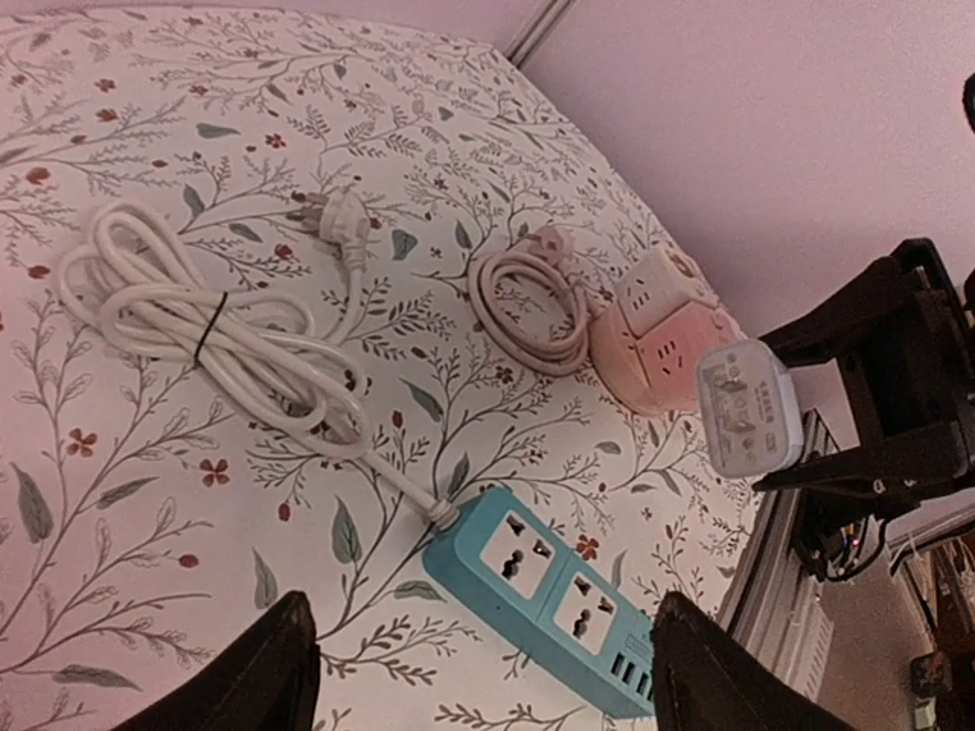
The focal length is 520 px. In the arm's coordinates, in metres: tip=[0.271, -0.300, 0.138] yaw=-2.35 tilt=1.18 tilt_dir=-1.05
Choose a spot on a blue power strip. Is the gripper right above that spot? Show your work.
Blue power strip: at (512, 571)
Spot straight below the gripper: (303, 655)
Gap right in the image ≈ 0.087 m
Gap up in the image ≈ 0.048 m
Image right, in the arm's axes = (cos(yaw), sin(yaw)) = (cos(-2.35), sin(-2.35)) = (-0.703, -0.711)
Image up, in the arm's axes = (-sin(yaw), cos(yaw)) = (0.711, -0.703)
Move = gap right × image right + gap up × image up = 0.087 × (-0.703, -0.711) + 0.048 × (0.711, -0.703) = (-0.027, -0.096) m
Target = tip + move = (0.271, -0.300) + (-0.027, -0.096) = (0.244, -0.396) m
Distance to move = √((-0.027)² + (-0.096)²) = 0.100 m
Lined up (within 0.02 m)? 0.100 ≥ 0.02, so no
